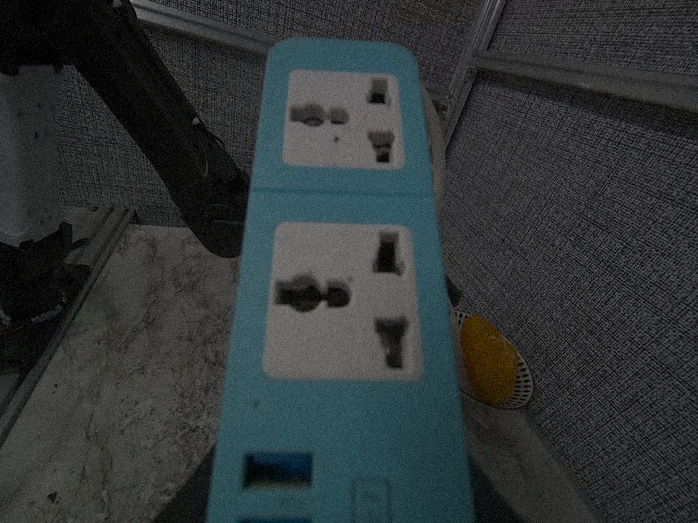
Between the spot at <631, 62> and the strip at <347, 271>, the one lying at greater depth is the spot at <631, 62>.
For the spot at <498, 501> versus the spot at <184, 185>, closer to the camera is the spot at <498, 501>.
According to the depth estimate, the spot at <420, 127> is 8.4 cm from the camera.
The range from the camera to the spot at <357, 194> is 7.5 cm.
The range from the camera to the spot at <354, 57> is 9.0 cm.
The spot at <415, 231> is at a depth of 7.3 cm.
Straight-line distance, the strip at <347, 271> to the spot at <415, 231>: 2.0 cm.
